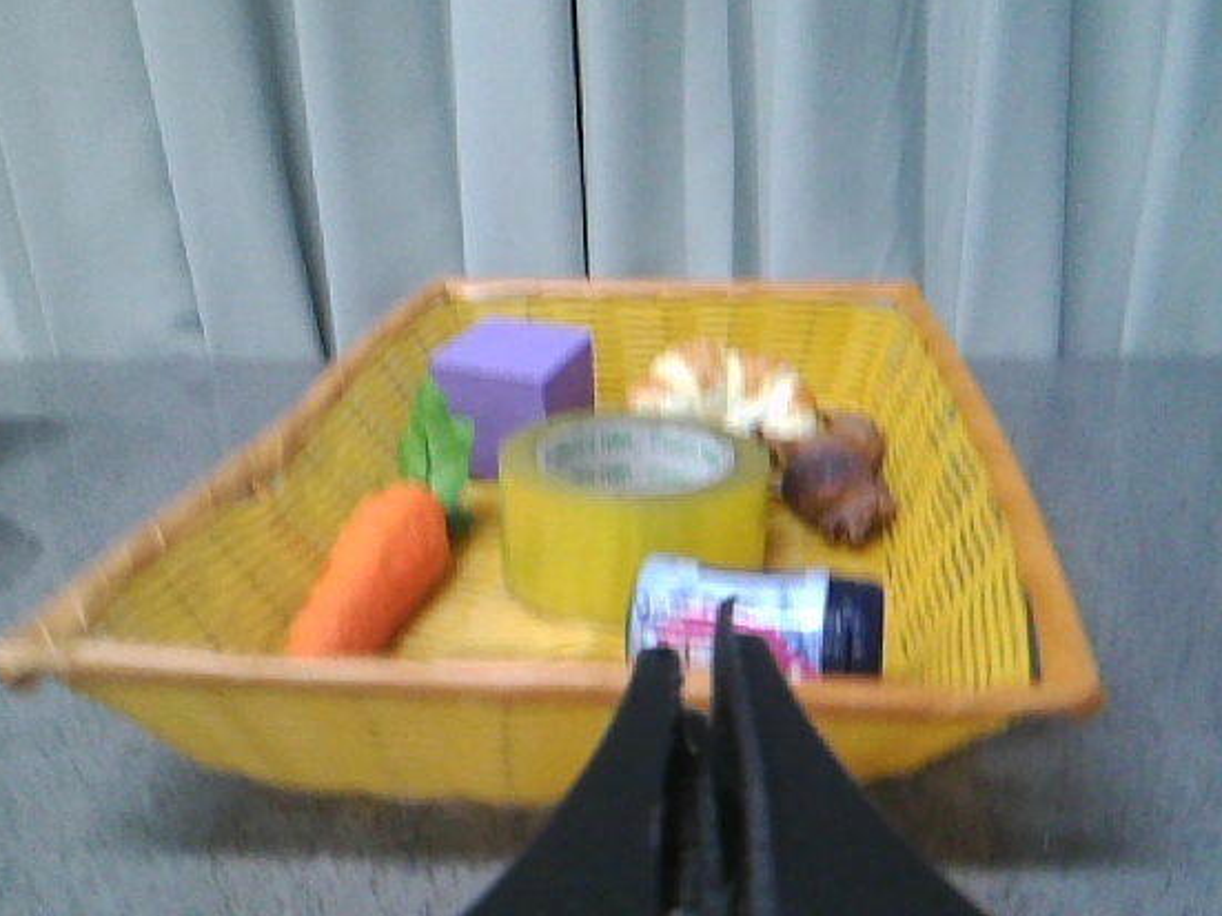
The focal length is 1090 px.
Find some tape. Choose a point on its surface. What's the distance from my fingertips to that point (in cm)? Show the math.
Where the fingertips would meet: at (713, 728), depth ≈ 11.7 cm
Tape: at (591, 500), depth ≈ 39.8 cm
Forward = object depth - fingertip depth = 39.8 - 11.7 = 28.1 cm
Right of the fingertips ≈ -3.7 cm
Down from the fingertips ≈ -0.6 cm
Distance = √(forward² + right² + down²) = √(28.1² + (-3.7)² + (-0.6)²) = 28.3 cm
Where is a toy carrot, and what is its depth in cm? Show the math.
Position in the image: (389, 560)
Opposite edges: (353, 513), (447, 567)
Span in the image = √((447 - 353)² + (567 - 513)²) = 108 px
Physical span ≈ 4.2 cm
Depth = focal length × physical span / span in the image = 1090 × 4.2 / 108 = 42.4 cm
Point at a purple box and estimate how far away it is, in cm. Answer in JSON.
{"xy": [506, 375], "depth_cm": 50.6}
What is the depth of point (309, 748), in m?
0.304
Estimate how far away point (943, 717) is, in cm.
27.4
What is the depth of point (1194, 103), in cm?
71.1
